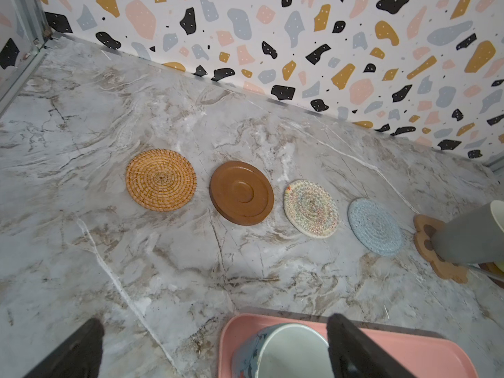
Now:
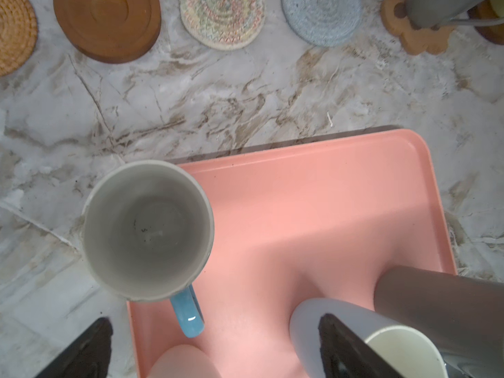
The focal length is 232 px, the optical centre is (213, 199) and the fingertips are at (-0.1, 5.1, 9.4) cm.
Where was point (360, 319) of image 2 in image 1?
out of view
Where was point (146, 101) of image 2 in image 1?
[253, 256]
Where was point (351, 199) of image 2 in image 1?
out of view
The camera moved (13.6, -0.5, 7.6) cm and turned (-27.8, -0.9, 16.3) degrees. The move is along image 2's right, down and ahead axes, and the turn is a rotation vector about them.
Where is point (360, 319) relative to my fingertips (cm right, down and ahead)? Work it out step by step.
In image 1: out of view, so can't triangulate
Estimated depth ≈ 18.1 cm
Right of the camera ≈ 11.6 cm
Down from the camera ≈ 8.7 cm
Offset = (right, down, depth) - fingertips = (11.6, 8.7, 18.1) - (-0.1, 5.1, 9.4) = (11.7, 3.6, 8.7) cm
Between the fingers? no
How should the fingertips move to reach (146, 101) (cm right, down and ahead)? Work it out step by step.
In image 1: (253, 256)
Lens distortion: small
Without the rotation = (253, 256) rotated by (27.8, 0.9, -16.3) degrees = (256, 128)
Parallax in x = 256 - 146 = 110 px
Pixels from centre = 256 - 213 = 43 px
Depth = (focal length * move right - pixels from centre * move ahead) / parallax = (232 * 13.6 - 43 * 7.6) / 110 = (3155.2 - 326.8) / 110 = 2828.4 / 110 = 25.7 cm
Right of the camera ≈ -7.5 cm
Down from the camera ≈ -10.2 cm
Offset = (right, down, depth) - fingertips = (-7.5, -10.2, 25.7) - (-0.1, 5.1, 9.4) = (-7.4, -15.3, 16.3) cm
Between the fingers? no
